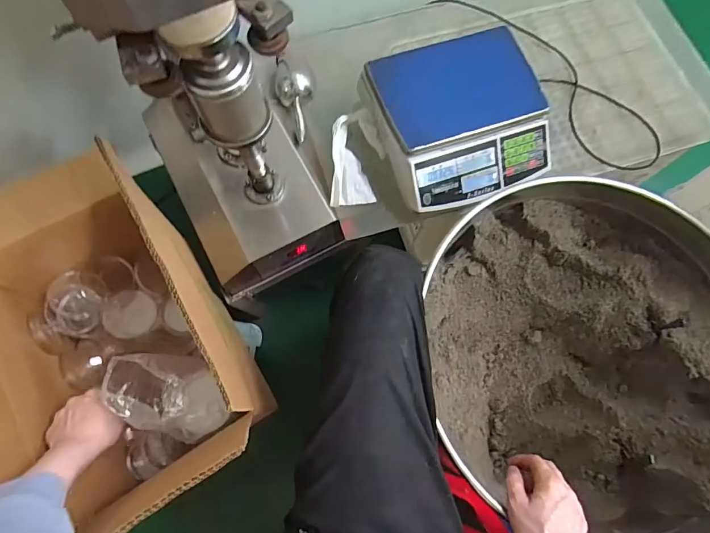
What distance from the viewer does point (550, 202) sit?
69.8 centimetres

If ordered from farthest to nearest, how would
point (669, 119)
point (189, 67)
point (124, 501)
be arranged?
point (669, 119)
point (124, 501)
point (189, 67)

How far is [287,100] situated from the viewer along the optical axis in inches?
33.03

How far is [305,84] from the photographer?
0.840m

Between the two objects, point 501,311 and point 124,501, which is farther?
point 501,311

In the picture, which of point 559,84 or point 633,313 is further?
point 559,84

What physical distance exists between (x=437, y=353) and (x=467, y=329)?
0.232 feet

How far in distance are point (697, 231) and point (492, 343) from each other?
35.9cm

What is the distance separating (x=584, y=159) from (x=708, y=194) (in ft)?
0.686

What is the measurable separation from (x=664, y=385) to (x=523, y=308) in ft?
0.763

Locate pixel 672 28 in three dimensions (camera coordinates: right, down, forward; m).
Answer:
(0.773, -0.580, 1.012)

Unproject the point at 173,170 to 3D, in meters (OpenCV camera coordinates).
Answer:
(-0.361, -0.192, 0.827)

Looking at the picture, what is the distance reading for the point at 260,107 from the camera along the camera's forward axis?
0.574 metres

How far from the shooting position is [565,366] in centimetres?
73.0

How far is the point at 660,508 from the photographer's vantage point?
593 mm

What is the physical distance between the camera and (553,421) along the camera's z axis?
0.719 meters

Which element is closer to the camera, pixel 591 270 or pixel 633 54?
pixel 591 270

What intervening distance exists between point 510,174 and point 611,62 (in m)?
0.448

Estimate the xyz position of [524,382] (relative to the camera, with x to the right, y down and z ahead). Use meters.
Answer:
(0.296, 0.203, 0.726)

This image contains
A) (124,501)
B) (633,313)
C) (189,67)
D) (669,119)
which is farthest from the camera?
(669,119)

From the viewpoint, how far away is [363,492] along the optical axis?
0.438 meters

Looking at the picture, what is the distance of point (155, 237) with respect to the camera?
61.6 cm

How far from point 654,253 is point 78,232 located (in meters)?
0.950
